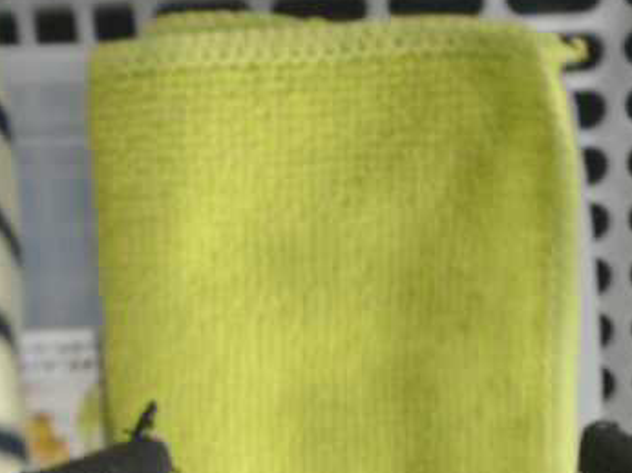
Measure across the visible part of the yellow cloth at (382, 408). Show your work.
Physical span ≈ 8.4 cm
Edges: (107, 413), (576, 406)
Apparent span = √((576 - 107)² + (413 - 406)²) = 469 px
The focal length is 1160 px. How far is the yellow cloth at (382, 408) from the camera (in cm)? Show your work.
Depth = focal length × physical span / apparent span = 1160 × 8.4 / 469 = 20.8 cm
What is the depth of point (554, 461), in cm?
20.7
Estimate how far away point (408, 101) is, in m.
0.203
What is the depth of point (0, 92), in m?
0.210
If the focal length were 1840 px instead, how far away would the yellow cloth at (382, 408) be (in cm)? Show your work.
Depth = focal length × physical span / apparent span = 1840 × 8.4 / 469 = 33.0 cm
